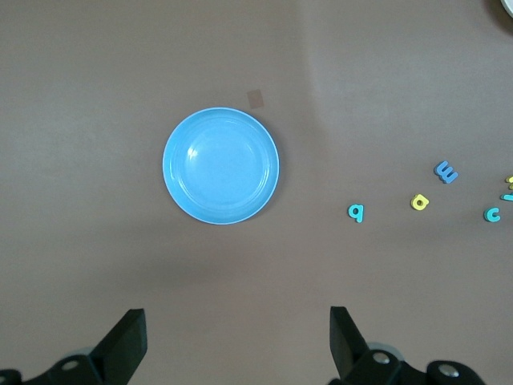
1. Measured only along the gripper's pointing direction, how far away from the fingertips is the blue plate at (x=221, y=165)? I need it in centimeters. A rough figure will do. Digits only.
39
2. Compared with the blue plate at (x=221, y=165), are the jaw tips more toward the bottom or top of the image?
bottom
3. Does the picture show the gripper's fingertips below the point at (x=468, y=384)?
no
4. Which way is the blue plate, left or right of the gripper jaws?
left
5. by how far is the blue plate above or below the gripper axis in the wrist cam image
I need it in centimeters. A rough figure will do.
8 up
